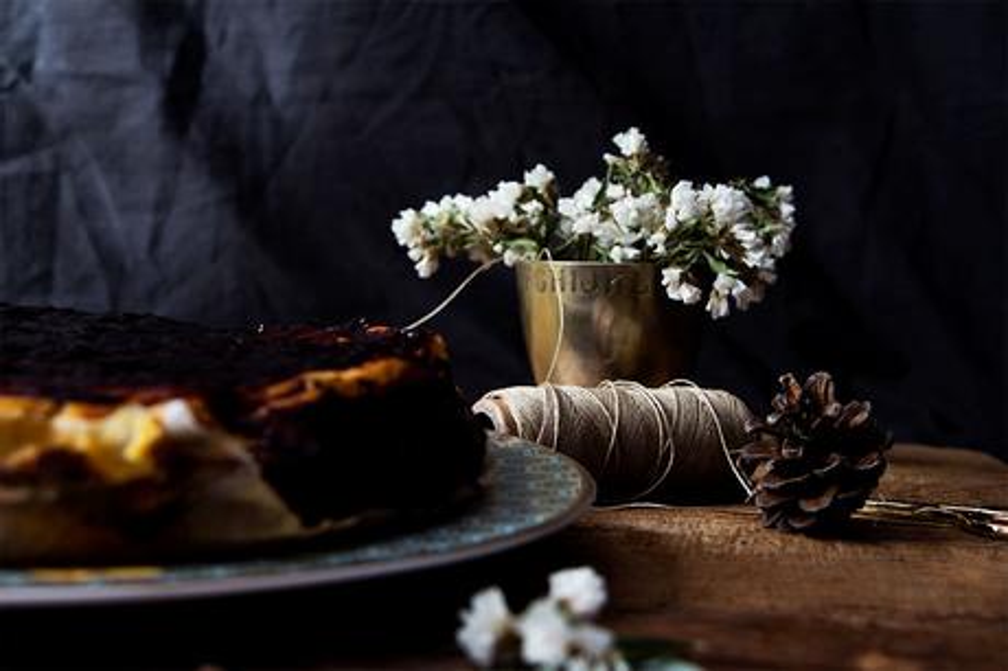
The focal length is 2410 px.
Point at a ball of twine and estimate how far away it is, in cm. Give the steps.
Position in the image: (634, 435)
Endpoints: (474, 406), (732, 457)
Size in pixels = √((732 - 474)² + (457 - 406)²) = 263 px
True size ≈ 10.6 cm
Depth = focal length × true size / size in pixels = 2410 × 10.6 / 263 = 97.1 cm
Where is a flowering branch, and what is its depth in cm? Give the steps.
Position in the image: (621, 224)
Endpoints: (402, 215), (787, 233)
Size in pixels = √((787 - 402)² + (233 - 215)²) = 385 px
True size ≈ 17.1 cm
Depth = focal length × true size / size in pixels = 2410 × 17.1 / 385 = 107.0 cm
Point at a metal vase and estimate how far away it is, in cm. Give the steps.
Position in the image: (603, 323)
Endpoints: (520, 301), (697, 345)
Size in pixels = √((697 - 520)² + (345 - 301)²) = 182 px
True size ≈ 7.9 cm
Depth = focal length × true size / size in pixels = 2410 × 7.9 / 182 = 104.6 cm
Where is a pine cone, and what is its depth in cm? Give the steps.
Position in the image: (814, 457)
Endpoints: (787, 529), (831, 378)
Size in pixels = √((831 - 787)² + (529 - 378)²) = 157 px
True size ≈ 5.9 cm
Depth = focal length × true size / size in pixels = 2410 × 5.9 / 157 = 90.6 cm
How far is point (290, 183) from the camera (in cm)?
131.8
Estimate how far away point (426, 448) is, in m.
0.815
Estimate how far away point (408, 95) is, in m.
1.306
